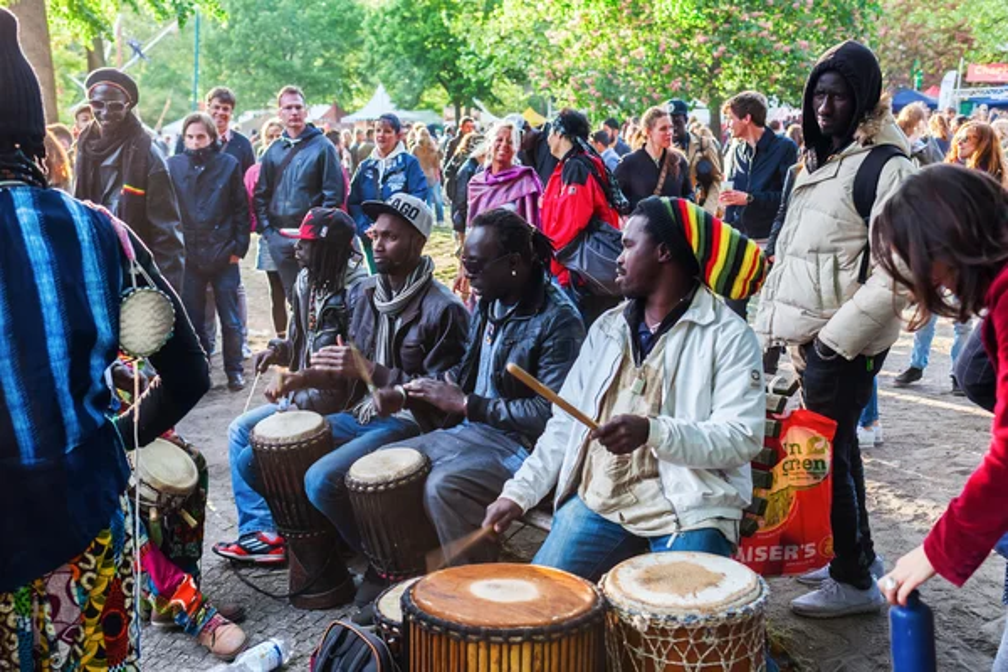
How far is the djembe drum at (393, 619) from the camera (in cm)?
294.9
